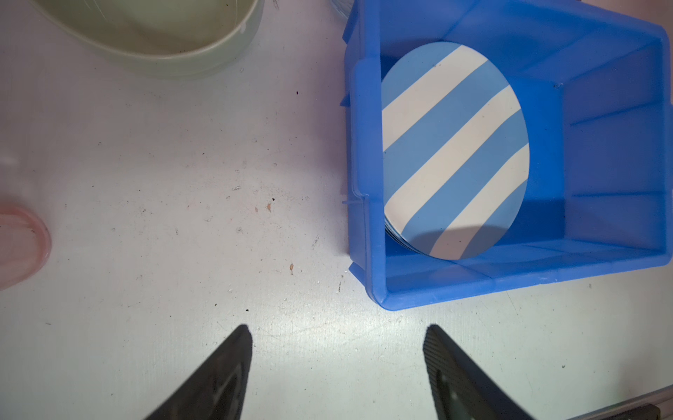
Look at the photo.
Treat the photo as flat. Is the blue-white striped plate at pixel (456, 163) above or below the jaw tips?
The blue-white striped plate at pixel (456, 163) appears above the jaw tips in the photo.
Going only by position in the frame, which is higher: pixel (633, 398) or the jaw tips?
In the frame, the jaw tips appear higher than pixel (633, 398).
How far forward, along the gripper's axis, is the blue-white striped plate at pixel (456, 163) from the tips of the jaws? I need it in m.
0.173 m in the pointing direction.
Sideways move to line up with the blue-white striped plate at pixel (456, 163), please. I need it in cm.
Best guess: 12.5 cm right.
